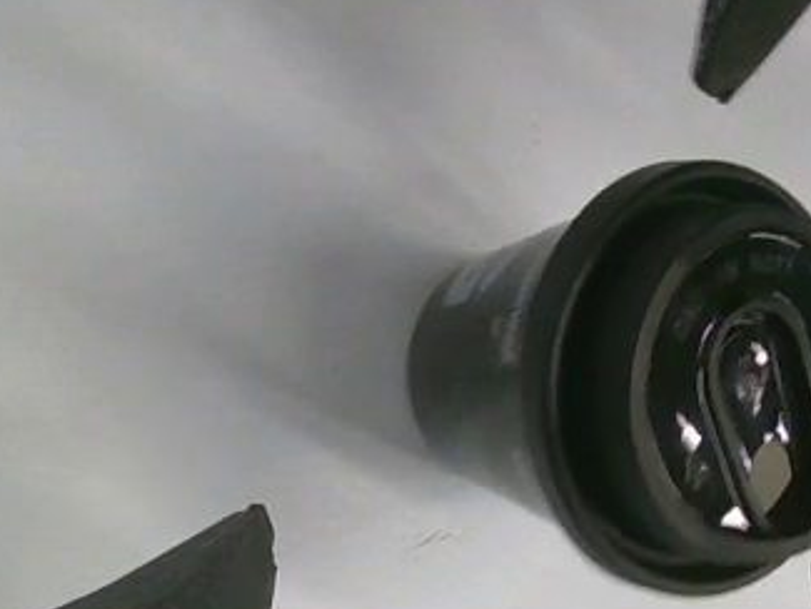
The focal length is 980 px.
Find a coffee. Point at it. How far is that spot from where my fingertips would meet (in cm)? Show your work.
Where the fingertips would meet: at (537, 531), depth: about 14.9 cm
Coffee: at (667, 380), depth: about 18.1 cm
Ahead = object depth - fingertip depth = 18.1 - 14.9 = 3.2 cm
Right of the fingertips: about 2.4 cm
Down from the fingertips: about -2.4 cm
Distance = sqrt(ahead^2 + right^2 + down^2) = sqrt(3.2^2 + 2.4^2 + (-2.4)^2) = 4.7 cm
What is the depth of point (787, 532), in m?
0.20
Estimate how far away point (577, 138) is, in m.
0.29
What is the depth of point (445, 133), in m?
0.27
